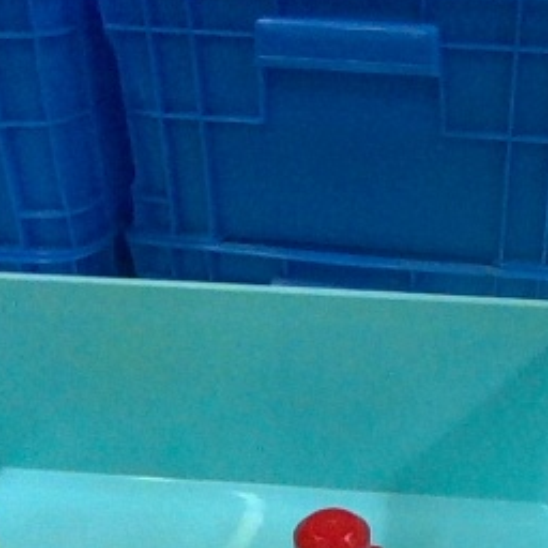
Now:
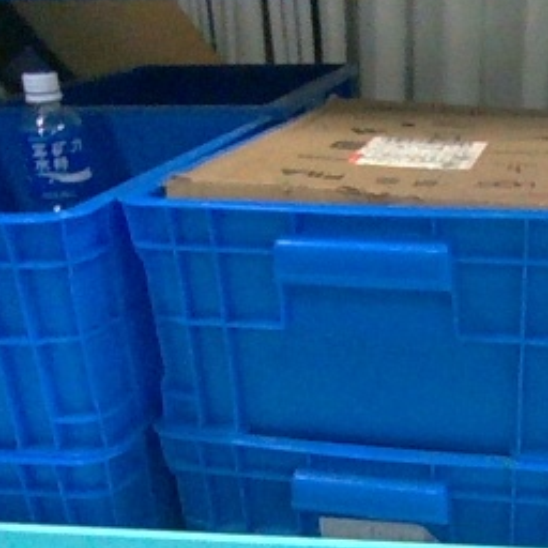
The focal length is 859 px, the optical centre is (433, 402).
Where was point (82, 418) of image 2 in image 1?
[49, 214]
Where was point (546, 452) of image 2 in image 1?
[529, 262]
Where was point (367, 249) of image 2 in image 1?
[353, 30]
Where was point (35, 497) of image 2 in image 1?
out of view
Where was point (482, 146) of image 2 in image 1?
out of view
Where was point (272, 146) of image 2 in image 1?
out of view
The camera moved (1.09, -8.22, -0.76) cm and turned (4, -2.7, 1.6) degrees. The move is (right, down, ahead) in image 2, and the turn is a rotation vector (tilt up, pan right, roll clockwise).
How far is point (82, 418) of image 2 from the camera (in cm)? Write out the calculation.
Match in image 1: (49, 214)
Lens distortion: small
Corrected for the turn = (49, 214) rotated by (-4, 2.7, -1.6) degrees = (97, 289)
Disparity in y = 289 - 418 = -129 px
Pixels from centre = 289 - 402 = -113 px
Depth = (focal length × move down - pixels from centre × move ahead) / disparity = (859 × (-8.22) - (-113) × (-0.76)) / (-129) = (-7060.98 - 85.88) / (-129) = -7146.86 / (-129) = 55.4 cm
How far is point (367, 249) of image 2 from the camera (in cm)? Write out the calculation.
Match in image 1: (353, 30)
Lens distortion: small
Corrected for the turn = (353, 30) rotated by (-4, 2.7, -1.6) degrees = (386, 102)
Disparity in y = 102 - 249 = -147 px
Pixels from centre = 102 - 402 = -300 px
Depth = (focal length × move down - pixels from centre × move ahead) / disparity = (859 × (-8.22) - (-300) × (-0.76)) / (-147) = (-7060.98 - 228) / (-147) = -7288.98 / (-147) = 49.6 cm
